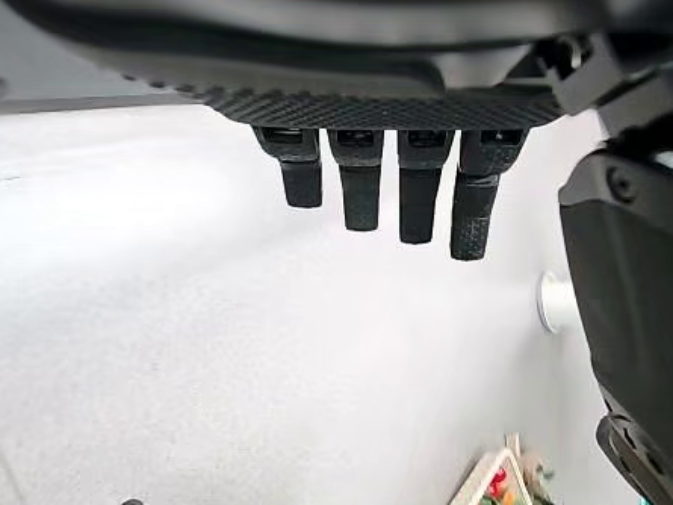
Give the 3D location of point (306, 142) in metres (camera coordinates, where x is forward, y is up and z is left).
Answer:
(0.129, 0.030, 0.008)

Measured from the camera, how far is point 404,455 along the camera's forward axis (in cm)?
103.8

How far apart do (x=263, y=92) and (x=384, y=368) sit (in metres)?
1.015

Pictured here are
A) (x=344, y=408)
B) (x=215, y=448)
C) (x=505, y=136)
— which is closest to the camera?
(x=505, y=136)

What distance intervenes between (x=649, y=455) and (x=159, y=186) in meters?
0.733

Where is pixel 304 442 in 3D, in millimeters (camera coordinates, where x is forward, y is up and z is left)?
(846, -348, 55)

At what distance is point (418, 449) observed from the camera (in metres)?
1.081

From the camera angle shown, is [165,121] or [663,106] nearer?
[663,106]

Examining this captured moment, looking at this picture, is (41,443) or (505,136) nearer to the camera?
(505,136)

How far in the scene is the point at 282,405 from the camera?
0.823 metres

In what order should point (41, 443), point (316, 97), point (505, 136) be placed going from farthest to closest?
point (41, 443) → point (505, 136) → point (316, 97)

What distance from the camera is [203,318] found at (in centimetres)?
74.3

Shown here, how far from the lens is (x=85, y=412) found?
608mm

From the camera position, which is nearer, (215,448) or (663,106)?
(663,106)

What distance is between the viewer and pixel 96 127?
2.197 ft

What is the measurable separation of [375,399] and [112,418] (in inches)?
21.28

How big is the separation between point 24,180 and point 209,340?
1.047 feet

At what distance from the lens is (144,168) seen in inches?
27.96

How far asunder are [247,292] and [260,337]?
0.271 feet

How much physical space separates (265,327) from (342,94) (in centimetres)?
78.0

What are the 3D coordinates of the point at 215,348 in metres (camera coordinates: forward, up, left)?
(0.749, -0.152, 0.188)

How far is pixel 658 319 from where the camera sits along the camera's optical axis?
5.9cm

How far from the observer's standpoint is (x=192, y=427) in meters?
0.703
